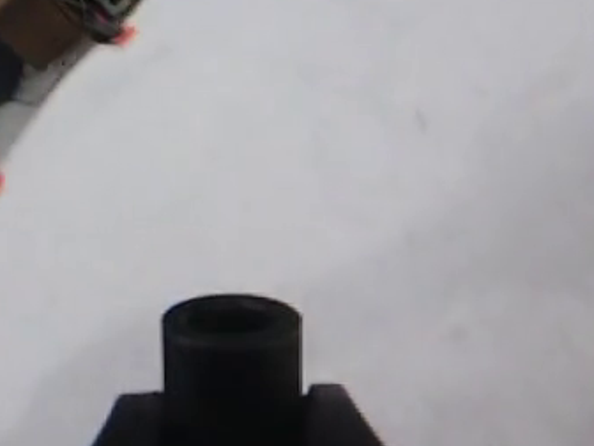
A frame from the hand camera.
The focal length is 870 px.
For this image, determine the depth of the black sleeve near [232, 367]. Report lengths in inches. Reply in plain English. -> Seen from the camera, the black sleeve near [232, 367] lies at a depth of 4.0 inches.
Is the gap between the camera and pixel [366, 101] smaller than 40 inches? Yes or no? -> Yes.
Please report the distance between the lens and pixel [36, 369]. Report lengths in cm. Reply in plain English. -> From where the picture was taken, pixel [36, 369] is about 46.7 centimeters away.
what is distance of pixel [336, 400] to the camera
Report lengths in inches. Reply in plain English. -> Pixel [336, 400] sits 4.4 inches from the camera.
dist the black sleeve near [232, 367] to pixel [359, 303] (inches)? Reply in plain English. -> The straight-line distance between the black sleeve near [232, 367] and pixel [359, 303] is 11.1 inches.
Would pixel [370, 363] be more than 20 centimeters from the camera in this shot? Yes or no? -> Yes.
